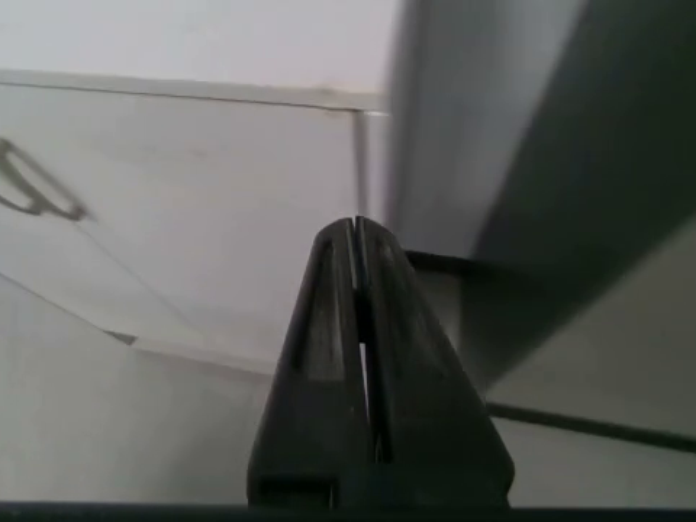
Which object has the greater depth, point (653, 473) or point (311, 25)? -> point (653, 473)
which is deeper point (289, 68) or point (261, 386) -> point (261, 386)
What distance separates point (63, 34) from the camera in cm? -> 29.6
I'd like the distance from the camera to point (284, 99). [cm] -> 27.1
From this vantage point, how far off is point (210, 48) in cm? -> 28.3
